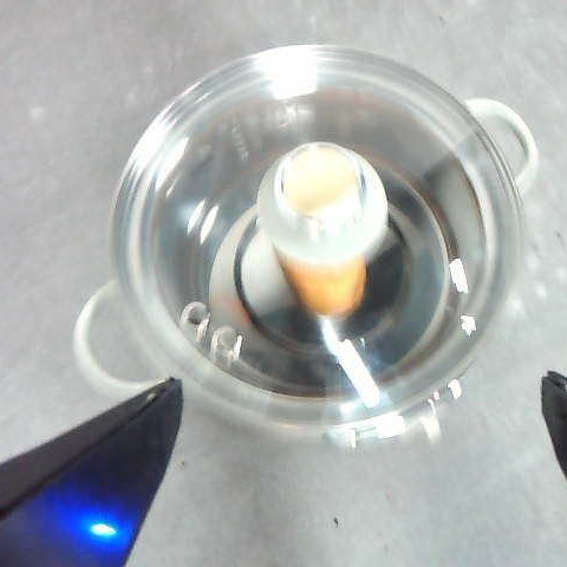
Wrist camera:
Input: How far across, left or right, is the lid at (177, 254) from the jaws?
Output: 5 in left.
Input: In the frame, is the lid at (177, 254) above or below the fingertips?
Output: Above.
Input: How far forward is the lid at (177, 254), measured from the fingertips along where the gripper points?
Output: Approximately 8 in.
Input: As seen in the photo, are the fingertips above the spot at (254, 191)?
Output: No.
